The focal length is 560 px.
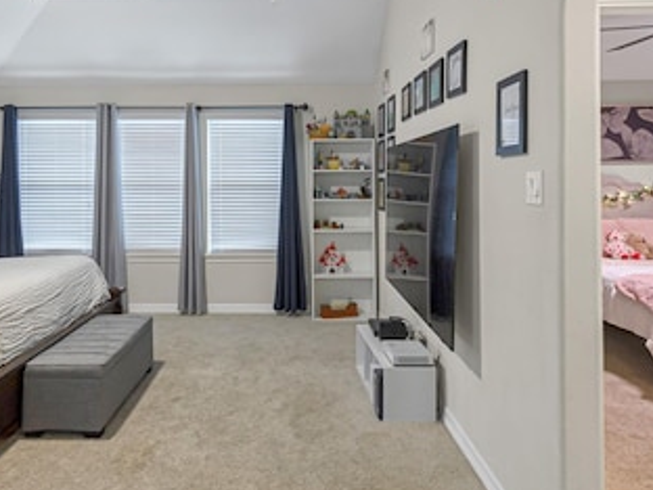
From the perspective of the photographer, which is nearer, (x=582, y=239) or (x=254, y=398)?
(x=582, y=239)

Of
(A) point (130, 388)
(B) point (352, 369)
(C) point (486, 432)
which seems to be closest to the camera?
(C) point (486, 432)

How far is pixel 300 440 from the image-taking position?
3.02 m

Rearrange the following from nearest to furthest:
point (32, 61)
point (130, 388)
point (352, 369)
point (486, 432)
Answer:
point (486, 432) < point (130, 388) < point (352, 369) < point (32, 61)

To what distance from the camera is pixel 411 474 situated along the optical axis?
2745 mm

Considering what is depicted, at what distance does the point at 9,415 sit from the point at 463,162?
257cm

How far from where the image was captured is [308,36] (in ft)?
16.4

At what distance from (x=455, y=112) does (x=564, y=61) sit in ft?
3.72

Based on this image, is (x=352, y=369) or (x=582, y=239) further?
(x=352, y=369)

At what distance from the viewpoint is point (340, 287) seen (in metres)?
5.77

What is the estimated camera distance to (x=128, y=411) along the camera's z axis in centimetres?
327

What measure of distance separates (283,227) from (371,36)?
6.61ft

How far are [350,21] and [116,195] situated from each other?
9.30 ft

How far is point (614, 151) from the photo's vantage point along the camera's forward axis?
573 centimetres

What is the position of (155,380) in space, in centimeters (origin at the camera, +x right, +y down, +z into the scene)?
(-114, 86, 377)

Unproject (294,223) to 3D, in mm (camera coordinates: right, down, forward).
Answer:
(-348, -247, 5581)

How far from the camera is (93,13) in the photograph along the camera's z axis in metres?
4.55

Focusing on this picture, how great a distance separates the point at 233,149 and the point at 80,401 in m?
3.29

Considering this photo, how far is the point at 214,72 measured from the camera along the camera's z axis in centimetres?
534

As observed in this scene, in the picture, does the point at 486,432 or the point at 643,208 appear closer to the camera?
the point at 486,432

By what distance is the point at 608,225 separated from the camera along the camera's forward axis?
18.0 ft

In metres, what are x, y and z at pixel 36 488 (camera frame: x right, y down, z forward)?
(-1.27, 1.04, 2.49)

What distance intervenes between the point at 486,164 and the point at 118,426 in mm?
2319
